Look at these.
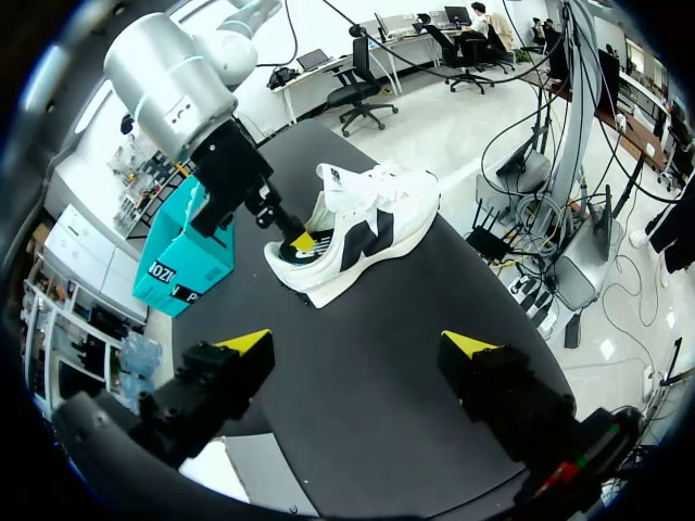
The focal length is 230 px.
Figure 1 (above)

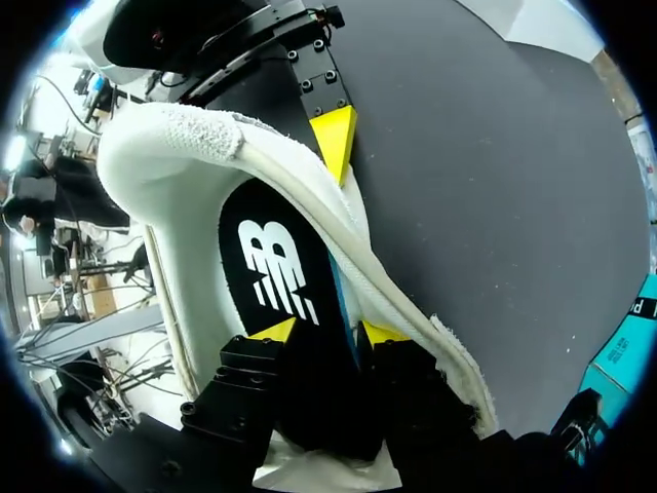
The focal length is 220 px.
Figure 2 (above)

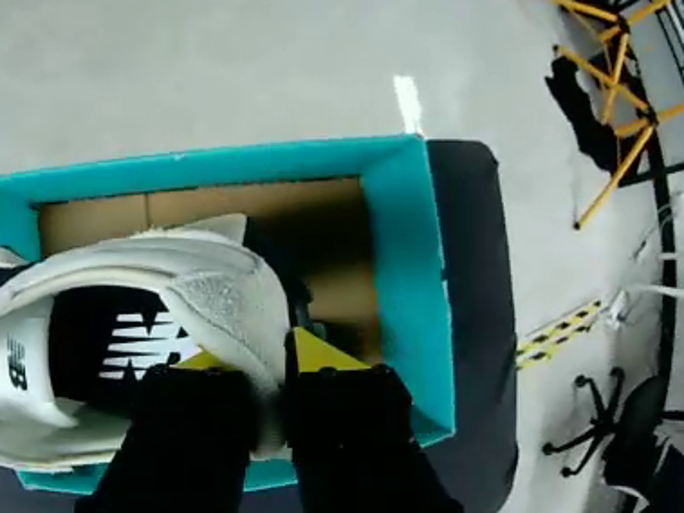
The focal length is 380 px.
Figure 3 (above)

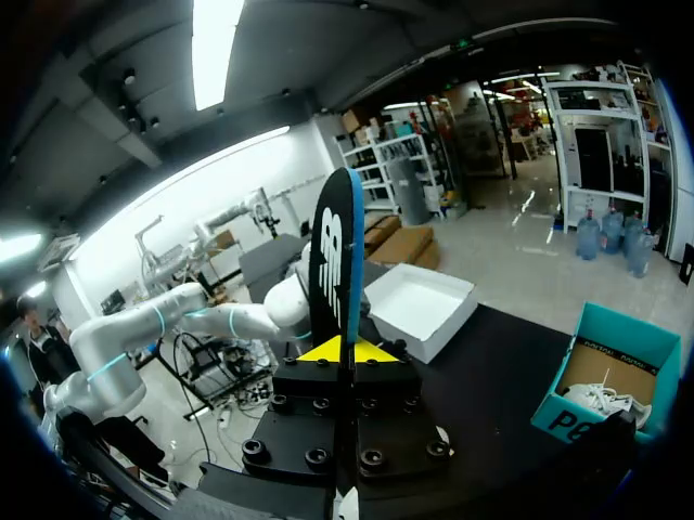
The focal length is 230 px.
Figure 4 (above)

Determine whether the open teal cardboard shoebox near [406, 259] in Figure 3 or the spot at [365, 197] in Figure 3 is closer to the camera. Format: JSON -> {"estimate": "open teal cardboard shoebox near [406, 259] in Figure 3"}
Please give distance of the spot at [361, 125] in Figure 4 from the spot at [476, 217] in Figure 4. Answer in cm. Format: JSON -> {"estimate_cm": 299.4}
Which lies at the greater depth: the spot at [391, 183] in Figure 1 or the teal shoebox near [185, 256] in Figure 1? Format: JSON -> {"estimate": "teal shoebox near [185, 256] in Figure 1"}
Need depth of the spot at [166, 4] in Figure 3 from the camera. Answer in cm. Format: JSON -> {"estimate_cm": 106.0}
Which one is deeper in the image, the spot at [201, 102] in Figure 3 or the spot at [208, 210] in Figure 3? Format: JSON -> {"estimate": "spot at [201, 102] in Figure 3"}
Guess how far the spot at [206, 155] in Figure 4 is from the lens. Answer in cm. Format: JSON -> {"estimate_cm": 373.9}
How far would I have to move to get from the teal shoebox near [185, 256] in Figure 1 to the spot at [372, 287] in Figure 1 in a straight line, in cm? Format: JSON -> {"estimate_cm": 39.1}
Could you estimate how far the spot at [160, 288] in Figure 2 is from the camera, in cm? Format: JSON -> {"estimate_cm": 6.8}
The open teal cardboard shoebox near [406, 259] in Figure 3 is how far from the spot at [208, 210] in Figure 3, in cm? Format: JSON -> {"estimate_cm": 22.1}
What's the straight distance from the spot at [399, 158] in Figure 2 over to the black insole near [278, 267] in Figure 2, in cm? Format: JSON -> {"estimate_cm": 9.5}
